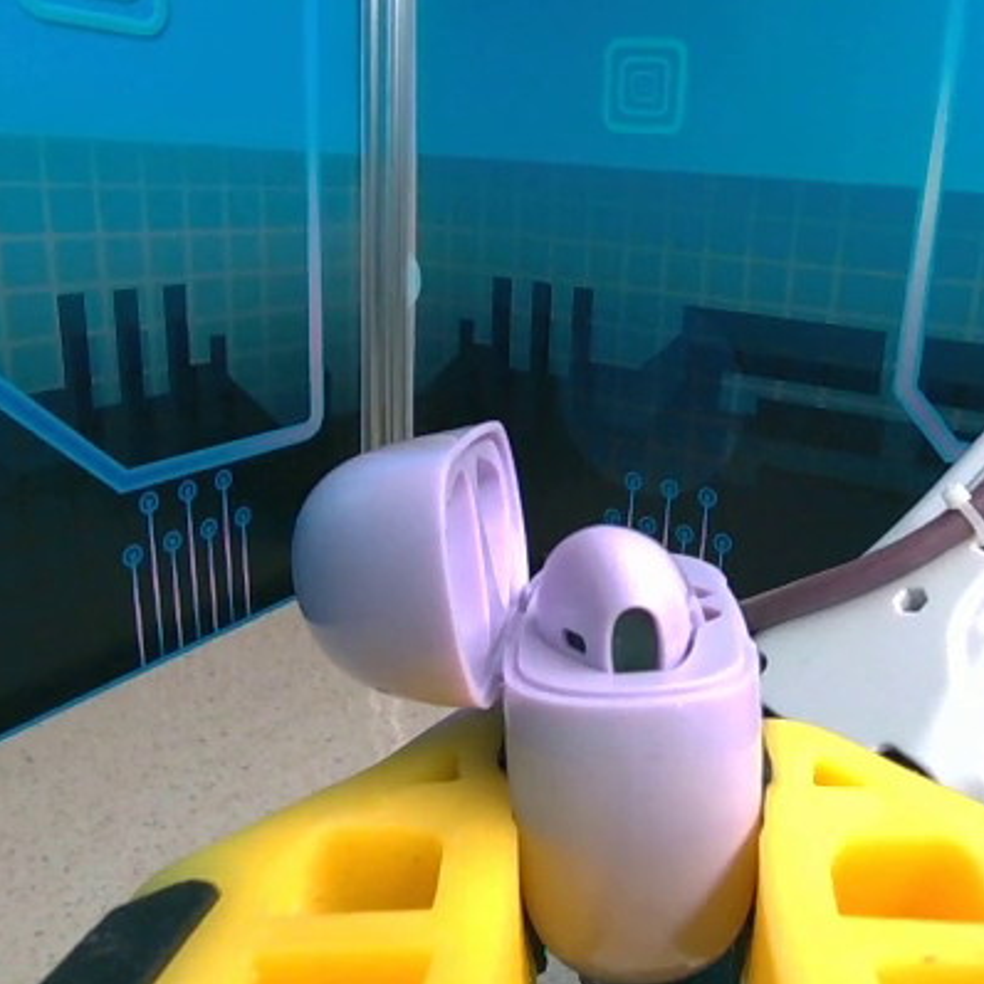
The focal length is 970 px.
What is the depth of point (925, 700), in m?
0.18
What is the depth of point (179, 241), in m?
0.75
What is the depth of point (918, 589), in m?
0.20
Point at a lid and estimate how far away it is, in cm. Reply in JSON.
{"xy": [411, 564], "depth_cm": 7.1}
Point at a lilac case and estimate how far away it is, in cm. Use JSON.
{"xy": [624, 814], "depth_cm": 6.7}
